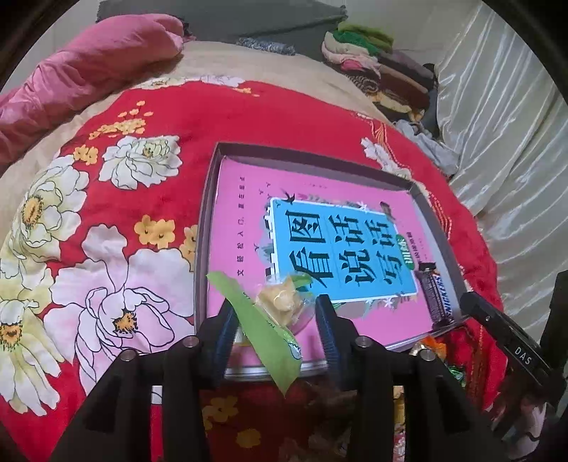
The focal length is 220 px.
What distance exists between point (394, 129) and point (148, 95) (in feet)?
2.158

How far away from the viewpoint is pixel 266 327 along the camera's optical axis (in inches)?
4.64

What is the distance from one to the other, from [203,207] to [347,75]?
5.219ft

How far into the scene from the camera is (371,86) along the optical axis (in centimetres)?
113.5

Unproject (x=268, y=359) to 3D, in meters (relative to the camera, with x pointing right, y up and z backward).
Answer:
(-0.006, -0.064, -0.109)

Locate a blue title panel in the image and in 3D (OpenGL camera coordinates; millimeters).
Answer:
(320, 220), at (43, 24, -230)

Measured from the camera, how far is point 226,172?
0.733 ft

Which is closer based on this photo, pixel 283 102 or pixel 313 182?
pixel 313 182

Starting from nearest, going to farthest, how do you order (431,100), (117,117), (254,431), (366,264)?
1. (254,431)
2. (366,264)
3. (117,117)
4. (431,100)

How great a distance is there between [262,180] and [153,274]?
0.151m

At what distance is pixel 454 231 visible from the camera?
0.298 metres

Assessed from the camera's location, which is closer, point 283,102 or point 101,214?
point 101,214

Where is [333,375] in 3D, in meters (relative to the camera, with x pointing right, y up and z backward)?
(0.021, -0.051, -0.072)

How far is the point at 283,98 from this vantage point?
1.379ft

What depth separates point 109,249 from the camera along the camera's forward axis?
0.489 ft

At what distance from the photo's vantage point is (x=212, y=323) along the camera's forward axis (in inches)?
3.49

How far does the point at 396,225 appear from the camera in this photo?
10.40 inches

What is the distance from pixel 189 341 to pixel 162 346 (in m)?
0.080
